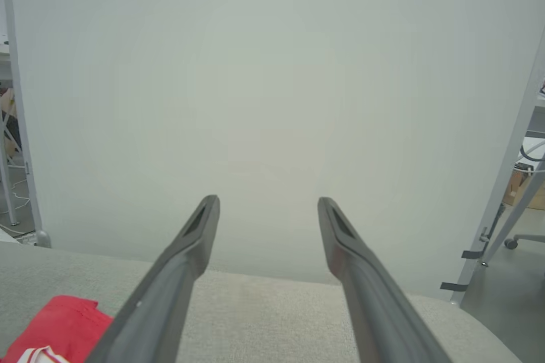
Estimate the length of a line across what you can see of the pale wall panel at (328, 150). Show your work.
True size ≈ 112.3 cm
Endpoints: (30, 150), (516, 150)
Size in pixels = 516 − 30 = 486 px
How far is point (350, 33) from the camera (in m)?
0.457
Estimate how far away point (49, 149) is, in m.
0.626
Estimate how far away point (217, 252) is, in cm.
61.9
